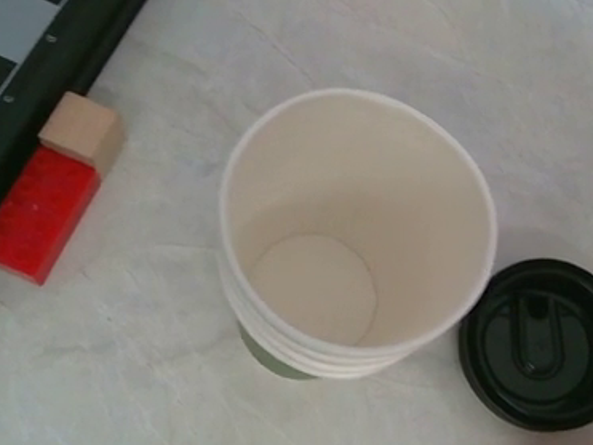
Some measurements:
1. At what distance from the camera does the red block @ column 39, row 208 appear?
32.4 centimeters from the camera.
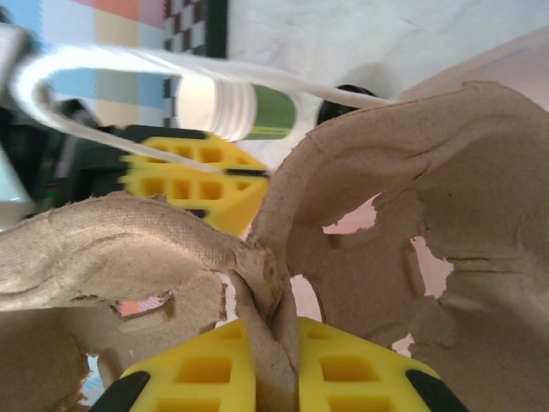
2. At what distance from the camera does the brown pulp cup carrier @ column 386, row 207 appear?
11.4 centimeters from the camera.
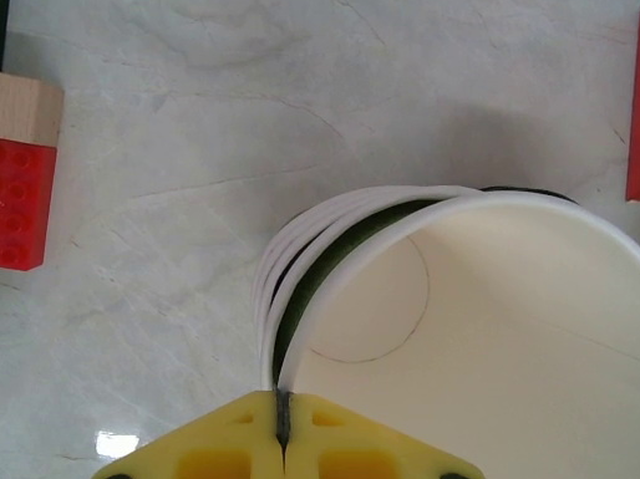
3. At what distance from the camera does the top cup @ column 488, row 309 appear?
18.9 centimeters from the camera.
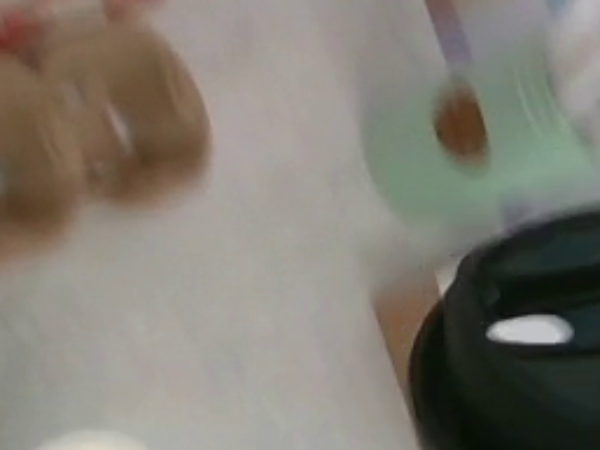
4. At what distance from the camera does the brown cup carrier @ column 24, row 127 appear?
45.4 centimeters from the camera.
